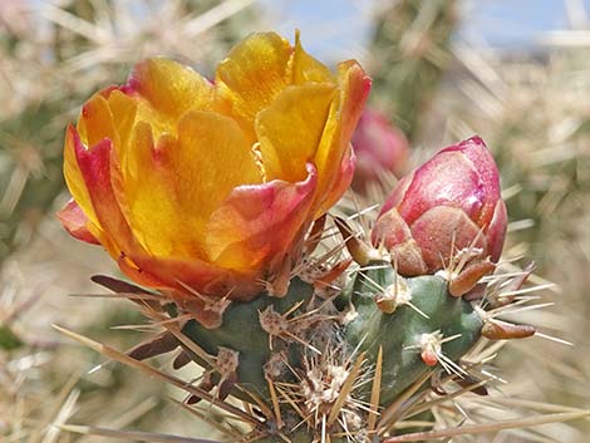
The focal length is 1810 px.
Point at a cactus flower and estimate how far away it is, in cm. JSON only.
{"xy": [212, 166], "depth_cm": 26.4}
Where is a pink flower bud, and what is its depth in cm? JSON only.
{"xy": [445, 211], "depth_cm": 28.7}
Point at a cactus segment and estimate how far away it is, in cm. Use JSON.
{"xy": [409, 326], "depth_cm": 28.6}
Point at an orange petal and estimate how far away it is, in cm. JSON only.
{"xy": [340, 128], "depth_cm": 26.6}
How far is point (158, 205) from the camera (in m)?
0.266
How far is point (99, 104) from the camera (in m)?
0.271
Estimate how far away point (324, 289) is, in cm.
28.5
